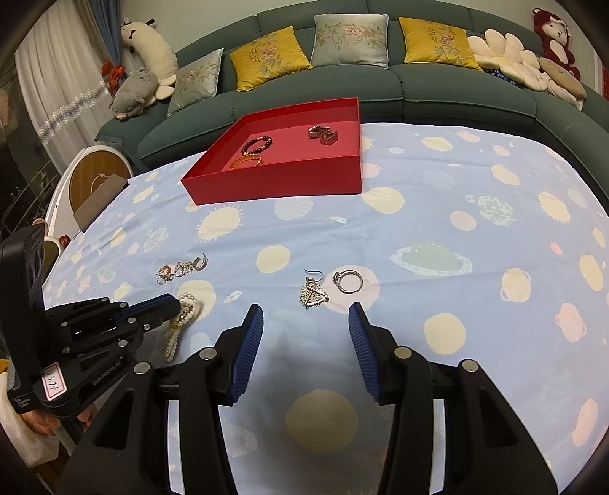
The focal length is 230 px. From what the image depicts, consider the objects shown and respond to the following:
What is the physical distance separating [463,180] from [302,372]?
0.276 metres

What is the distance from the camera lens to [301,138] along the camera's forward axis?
0.390m

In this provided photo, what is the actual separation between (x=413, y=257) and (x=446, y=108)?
0.850 m

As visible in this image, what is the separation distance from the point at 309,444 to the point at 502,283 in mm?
196

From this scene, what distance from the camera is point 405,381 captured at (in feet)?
0.198

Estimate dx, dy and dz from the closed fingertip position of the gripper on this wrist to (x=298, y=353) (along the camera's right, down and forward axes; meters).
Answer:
(-0.006, 0.041, 0.030)

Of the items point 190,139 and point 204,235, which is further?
point 190,139

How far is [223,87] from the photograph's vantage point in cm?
116.0

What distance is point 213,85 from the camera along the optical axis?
3.505 ft

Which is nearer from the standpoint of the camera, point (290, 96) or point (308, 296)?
point (308, 296)

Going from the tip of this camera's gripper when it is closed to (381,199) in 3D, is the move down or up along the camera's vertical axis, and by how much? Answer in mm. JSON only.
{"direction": "up", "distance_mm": 88}

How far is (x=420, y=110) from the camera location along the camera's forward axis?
0.715 meters

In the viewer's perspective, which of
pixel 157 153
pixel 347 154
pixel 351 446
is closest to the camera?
pixel 351 446

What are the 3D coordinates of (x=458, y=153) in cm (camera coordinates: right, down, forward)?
(22.9, -13.9, 27.3)

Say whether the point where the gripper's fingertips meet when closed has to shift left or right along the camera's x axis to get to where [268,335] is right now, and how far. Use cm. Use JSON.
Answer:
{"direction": "left", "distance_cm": 2.9}

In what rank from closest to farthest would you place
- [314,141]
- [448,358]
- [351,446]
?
1. [351,446]
2. [448,358]
3. [314,141]

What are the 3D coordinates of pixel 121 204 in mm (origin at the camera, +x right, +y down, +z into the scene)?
(-456, -106, 445)

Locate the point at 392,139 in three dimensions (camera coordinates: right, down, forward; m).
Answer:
(0.139, -0.169, 0.323)

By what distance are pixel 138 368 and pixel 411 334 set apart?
163 millimetres

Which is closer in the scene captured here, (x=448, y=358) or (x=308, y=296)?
(x=448, y=358)

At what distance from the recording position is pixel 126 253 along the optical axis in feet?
0.991

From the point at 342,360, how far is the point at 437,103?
3.073 feet

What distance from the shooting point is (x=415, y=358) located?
0.235 ft

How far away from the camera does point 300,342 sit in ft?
0.538

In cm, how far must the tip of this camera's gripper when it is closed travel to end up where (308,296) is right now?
6.0

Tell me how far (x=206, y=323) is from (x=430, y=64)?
126.2cm

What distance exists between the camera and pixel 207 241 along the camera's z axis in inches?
10.37
